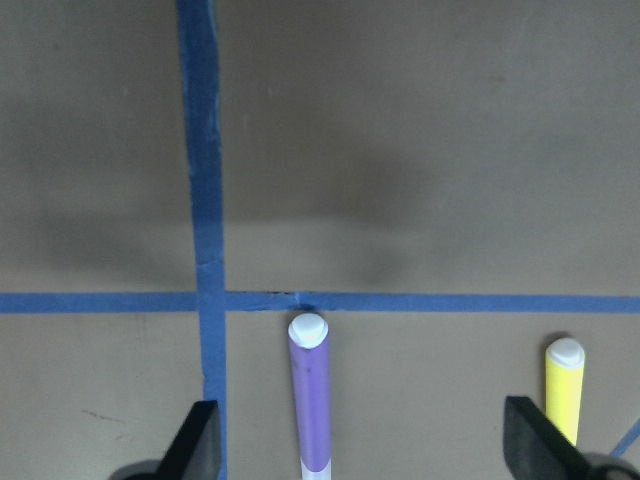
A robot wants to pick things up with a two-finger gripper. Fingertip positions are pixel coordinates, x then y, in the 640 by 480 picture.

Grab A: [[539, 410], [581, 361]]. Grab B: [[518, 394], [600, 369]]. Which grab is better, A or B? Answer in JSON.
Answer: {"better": "B", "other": "finger_hits_object"}

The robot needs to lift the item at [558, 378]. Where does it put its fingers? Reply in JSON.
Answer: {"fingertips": [[523, 395], [596, 377]]}

